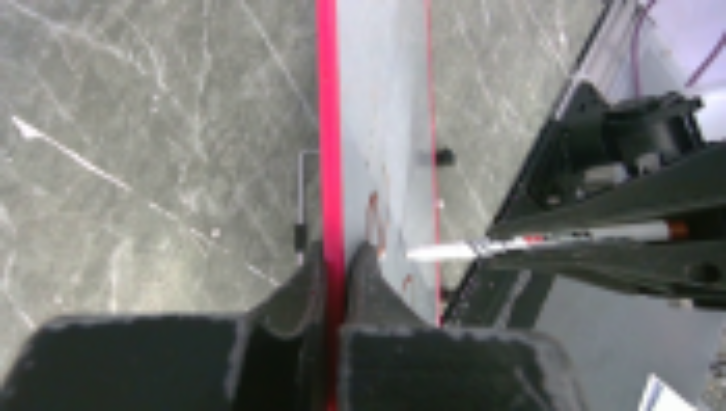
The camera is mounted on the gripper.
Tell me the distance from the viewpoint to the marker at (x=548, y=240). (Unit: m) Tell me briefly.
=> 0.175 m.
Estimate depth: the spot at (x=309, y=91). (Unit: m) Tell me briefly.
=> It's roughly 0.377 m from the lens.
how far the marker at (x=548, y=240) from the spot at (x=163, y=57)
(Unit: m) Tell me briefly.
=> Around 0.342 m, point to point.
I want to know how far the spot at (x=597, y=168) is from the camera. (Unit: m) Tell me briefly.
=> 0.500 m from the camera.
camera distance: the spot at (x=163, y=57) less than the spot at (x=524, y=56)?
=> Yes
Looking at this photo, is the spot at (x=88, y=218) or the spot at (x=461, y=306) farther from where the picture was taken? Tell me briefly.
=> That would be the spot at (x=461, y=306).
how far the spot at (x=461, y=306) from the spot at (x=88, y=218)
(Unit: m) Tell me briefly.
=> I get 0.382 m.
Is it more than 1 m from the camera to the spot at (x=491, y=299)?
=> No
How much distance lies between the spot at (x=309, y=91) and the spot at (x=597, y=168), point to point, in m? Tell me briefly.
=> That's roughly 0.400 m.
